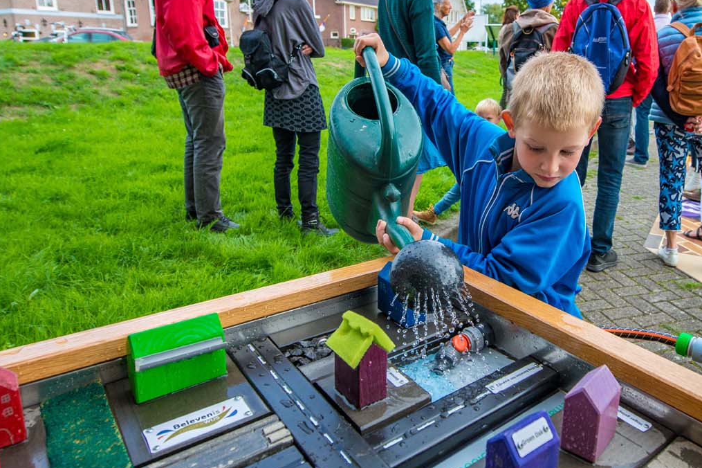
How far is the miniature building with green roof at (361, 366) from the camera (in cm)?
97.3
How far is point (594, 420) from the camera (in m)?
0.884
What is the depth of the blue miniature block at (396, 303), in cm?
137.9
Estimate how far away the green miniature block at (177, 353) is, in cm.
102.2
